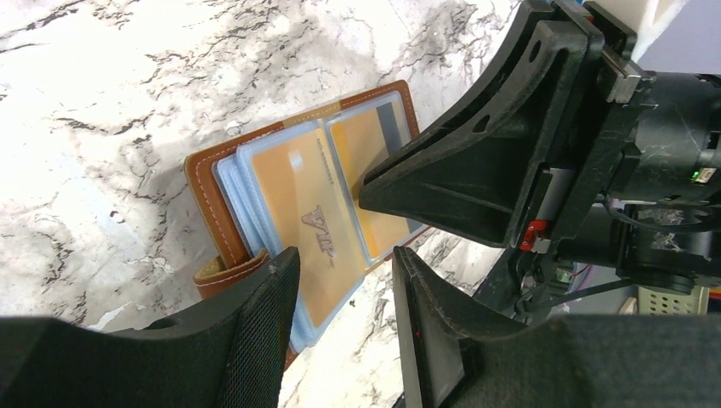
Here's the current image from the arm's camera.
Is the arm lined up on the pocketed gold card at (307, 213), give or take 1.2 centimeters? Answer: no
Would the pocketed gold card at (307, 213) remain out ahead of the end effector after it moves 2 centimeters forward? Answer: yes
